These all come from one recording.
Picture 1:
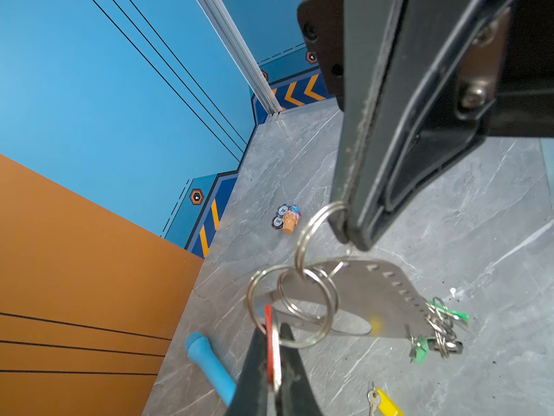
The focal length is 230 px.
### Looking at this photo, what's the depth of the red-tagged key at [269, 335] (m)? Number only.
0.081

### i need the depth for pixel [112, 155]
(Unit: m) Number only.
0.487

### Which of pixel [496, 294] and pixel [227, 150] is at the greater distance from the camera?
pixel [227, 150]

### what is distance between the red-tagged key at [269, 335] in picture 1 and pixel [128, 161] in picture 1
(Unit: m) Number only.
0.560

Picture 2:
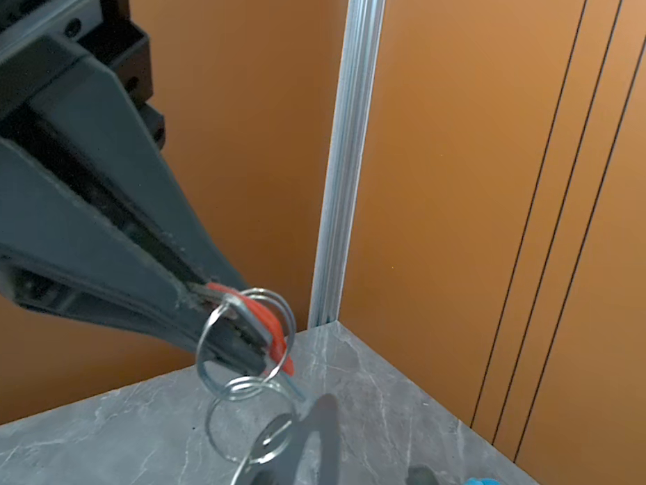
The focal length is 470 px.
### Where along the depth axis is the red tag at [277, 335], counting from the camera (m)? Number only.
0.119

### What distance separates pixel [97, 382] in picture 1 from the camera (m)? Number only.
0.470

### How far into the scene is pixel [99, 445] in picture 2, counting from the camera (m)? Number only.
0.596

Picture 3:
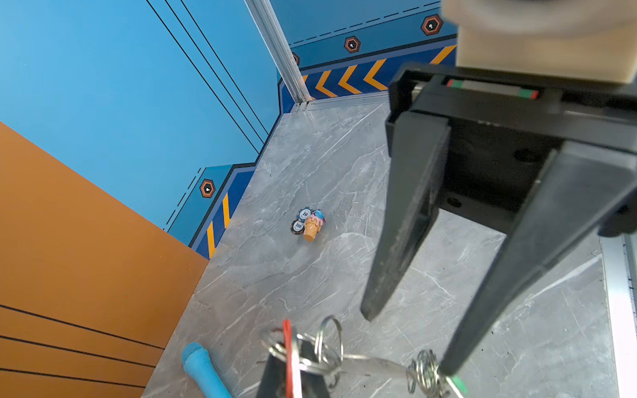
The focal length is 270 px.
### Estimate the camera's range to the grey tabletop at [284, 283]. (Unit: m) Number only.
0.559

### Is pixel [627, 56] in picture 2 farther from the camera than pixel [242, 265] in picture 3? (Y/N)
N.

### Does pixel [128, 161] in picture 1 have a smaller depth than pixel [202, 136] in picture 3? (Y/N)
Y.

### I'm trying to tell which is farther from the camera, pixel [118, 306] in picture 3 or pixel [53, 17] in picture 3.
pixel [118, 306] in picture 3

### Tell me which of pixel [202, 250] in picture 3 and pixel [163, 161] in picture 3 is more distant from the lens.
pixel [202, 250] in picture 3

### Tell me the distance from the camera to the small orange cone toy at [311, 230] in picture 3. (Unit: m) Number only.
0.565

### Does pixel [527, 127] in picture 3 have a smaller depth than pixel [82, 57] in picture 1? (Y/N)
Y.

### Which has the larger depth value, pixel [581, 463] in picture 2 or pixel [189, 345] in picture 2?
pixel [581, 463] in picture 2

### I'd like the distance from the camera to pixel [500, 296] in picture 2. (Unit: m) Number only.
0.640

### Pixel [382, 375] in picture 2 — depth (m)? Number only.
0.794

